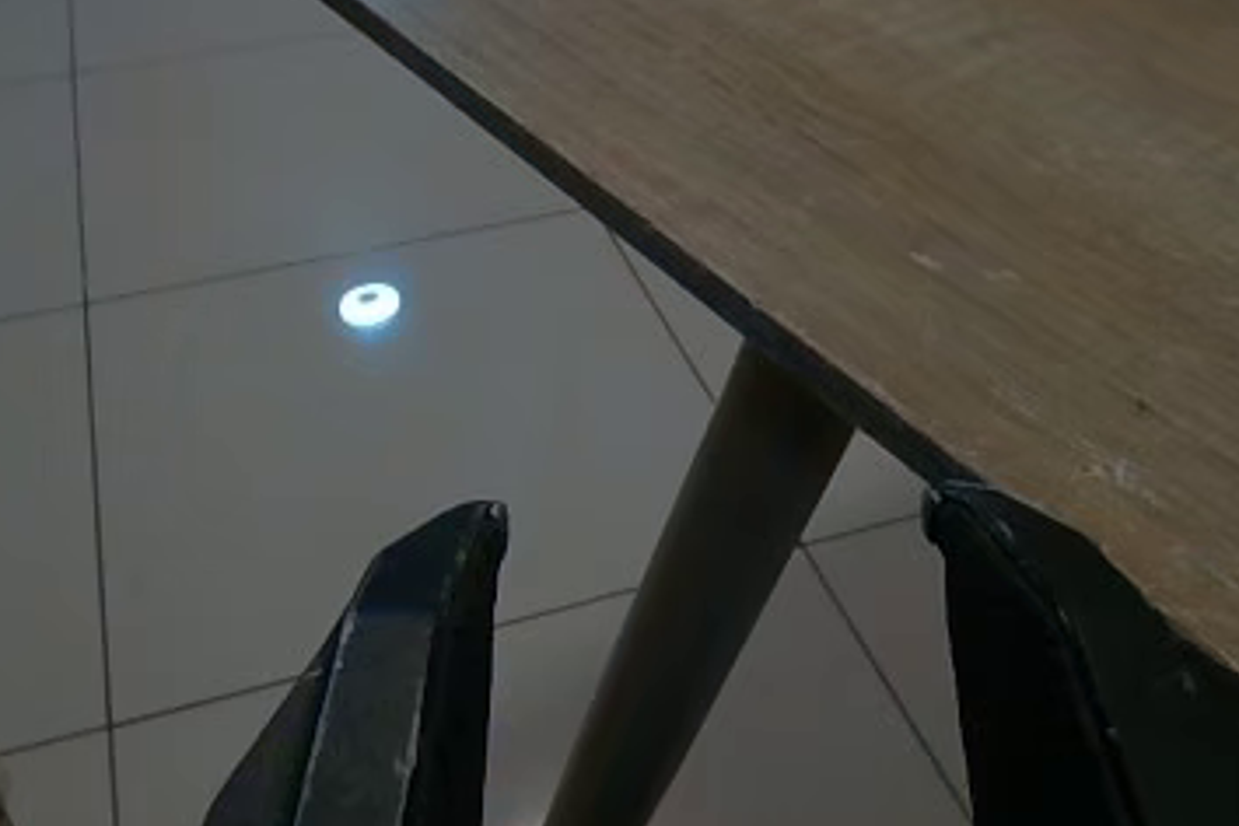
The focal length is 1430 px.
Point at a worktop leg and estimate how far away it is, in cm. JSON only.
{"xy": [771, 449], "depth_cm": 45.9}
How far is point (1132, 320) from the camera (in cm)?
24.5
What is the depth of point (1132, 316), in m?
0.246
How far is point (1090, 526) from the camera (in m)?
0.204
